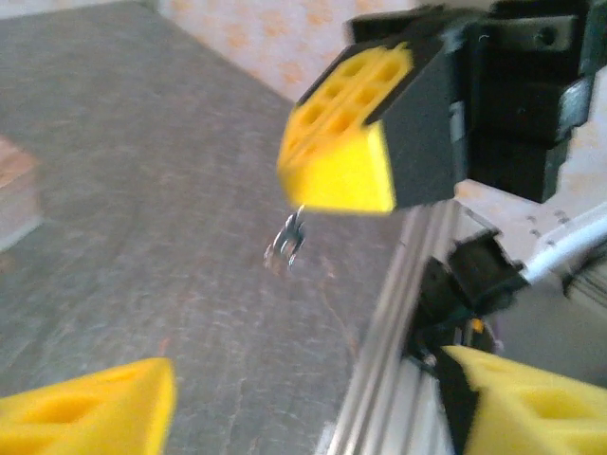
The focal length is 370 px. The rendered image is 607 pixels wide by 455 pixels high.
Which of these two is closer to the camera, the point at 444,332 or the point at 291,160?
the point at 291,160

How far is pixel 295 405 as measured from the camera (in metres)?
0.37

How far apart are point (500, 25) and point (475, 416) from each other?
0.12m

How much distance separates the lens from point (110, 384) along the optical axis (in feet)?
0.25

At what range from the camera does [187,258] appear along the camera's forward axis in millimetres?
432

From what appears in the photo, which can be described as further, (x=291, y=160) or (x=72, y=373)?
(x=72, y=373)

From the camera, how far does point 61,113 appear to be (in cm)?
49.1

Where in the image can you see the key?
(286, 243)

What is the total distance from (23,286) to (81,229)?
8.1 centimetres

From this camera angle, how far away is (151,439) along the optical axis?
0.08 meters

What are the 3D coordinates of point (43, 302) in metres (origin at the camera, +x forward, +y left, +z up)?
(0.341, 0.236, -0.069)

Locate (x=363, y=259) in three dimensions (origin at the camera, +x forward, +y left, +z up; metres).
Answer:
(0.549, -0.095, -0.045)

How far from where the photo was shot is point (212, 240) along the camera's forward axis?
46.2 cm

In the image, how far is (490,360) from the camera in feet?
0.27

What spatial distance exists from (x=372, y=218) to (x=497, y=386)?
557 mm

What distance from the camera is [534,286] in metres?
0.67

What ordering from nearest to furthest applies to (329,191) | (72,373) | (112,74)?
(329,191), (72,373), (112,74)

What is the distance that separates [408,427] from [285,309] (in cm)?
18.8
